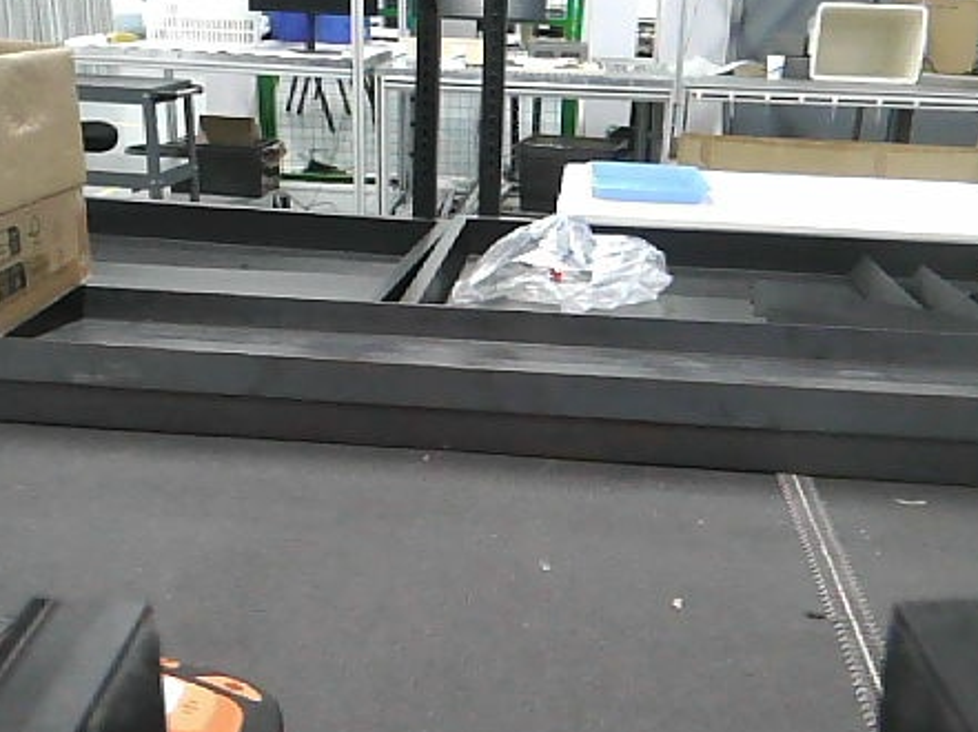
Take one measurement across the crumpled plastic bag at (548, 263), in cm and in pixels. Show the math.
Real size ≈ 29.6 cm
Opposite edges: (475, 263), (666, 263)
Size in the image = 666 − 475 = 191 px
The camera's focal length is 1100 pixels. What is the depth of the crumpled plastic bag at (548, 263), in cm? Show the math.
Depth = focal length × real size / size in the image = 1100 × 29.6 / 191 = 170.5 cm
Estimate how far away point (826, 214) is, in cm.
213.1
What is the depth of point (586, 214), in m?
2.004
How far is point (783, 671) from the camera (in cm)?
65.3
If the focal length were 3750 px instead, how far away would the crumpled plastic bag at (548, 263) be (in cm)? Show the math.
Depth = focal length × real size / size in the image = 3750 × 29.6 / 191 = 581.2 cm
